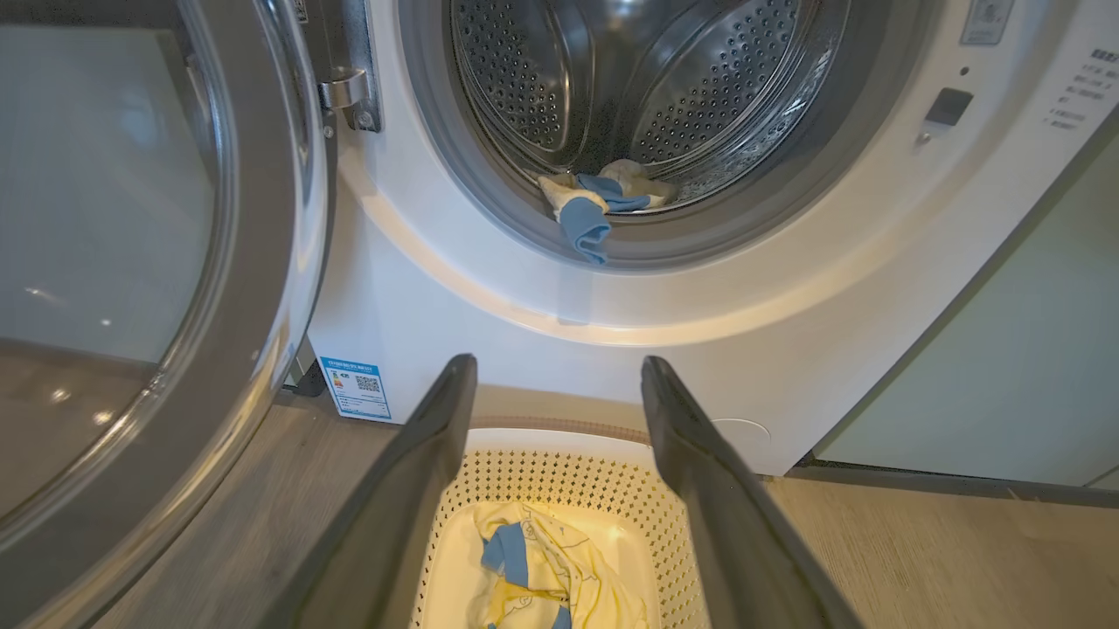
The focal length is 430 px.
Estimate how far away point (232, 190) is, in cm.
20.0
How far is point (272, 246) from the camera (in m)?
0.185
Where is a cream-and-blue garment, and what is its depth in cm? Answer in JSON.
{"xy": [557, 586], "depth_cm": 39.2}
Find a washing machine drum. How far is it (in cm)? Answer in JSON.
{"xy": [639, 66], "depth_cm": 56.5}
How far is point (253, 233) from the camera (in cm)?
19.8
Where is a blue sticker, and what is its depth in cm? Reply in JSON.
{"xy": [355, 383], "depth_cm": 48.2}
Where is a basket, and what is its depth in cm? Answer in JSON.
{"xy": [588, 474], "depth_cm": 46.6}
